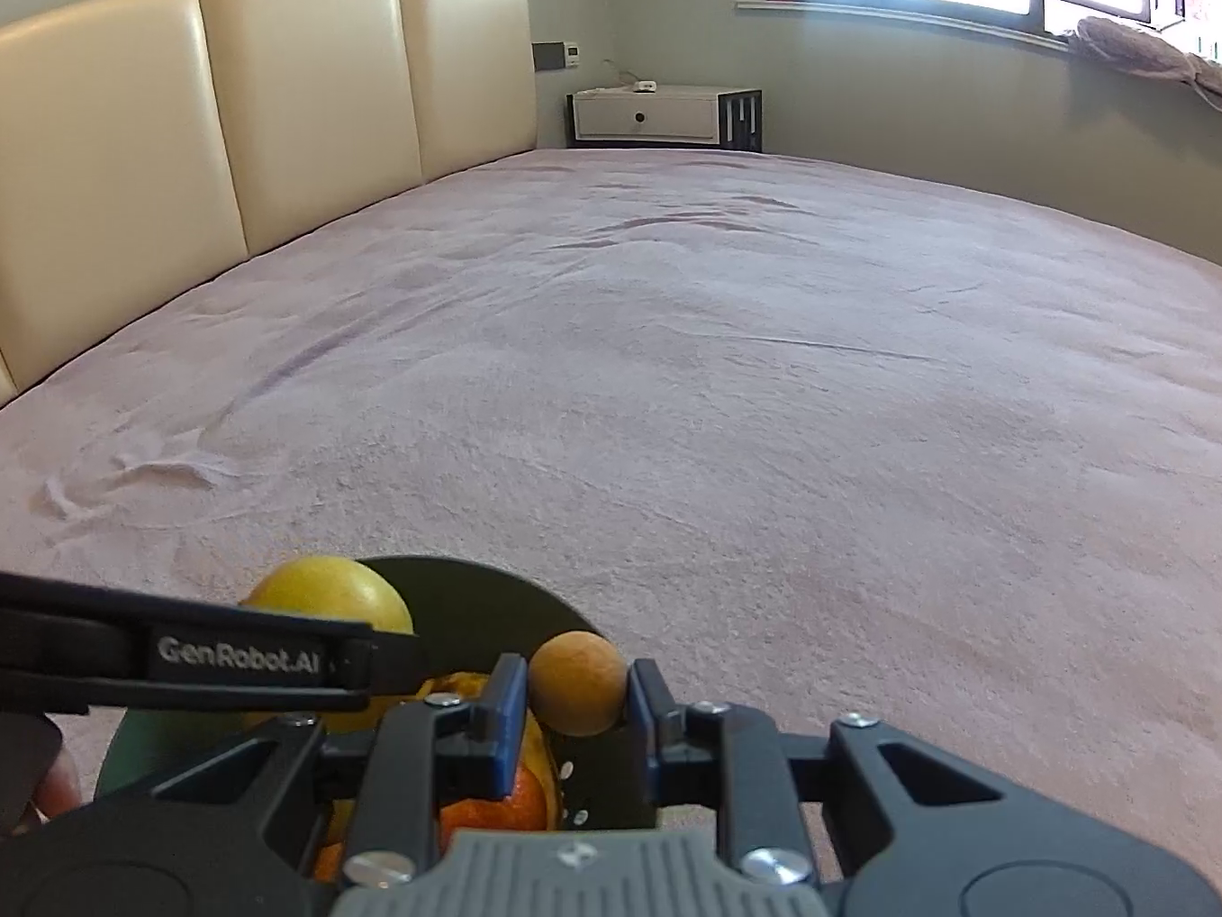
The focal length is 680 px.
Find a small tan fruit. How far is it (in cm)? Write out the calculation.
Location: (578, 684)
Opposite edges: (578, 631), (578, 737)
Size in pixels = 737 − 631 = 106 px
Real size ≈ 2.3 cm
Depth = focal length × real size / size in pixels = 680 × 2.3 / 106 = 14.8 cm
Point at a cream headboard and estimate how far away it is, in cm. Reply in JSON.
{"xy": [185, 134], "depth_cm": 80.1}
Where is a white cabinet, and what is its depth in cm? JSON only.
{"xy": [653, 116], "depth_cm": 168.6}
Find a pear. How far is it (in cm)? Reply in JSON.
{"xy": [329, 598], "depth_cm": 19.2}
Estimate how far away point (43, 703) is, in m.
0.079
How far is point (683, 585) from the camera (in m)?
0.345
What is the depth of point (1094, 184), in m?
1.412
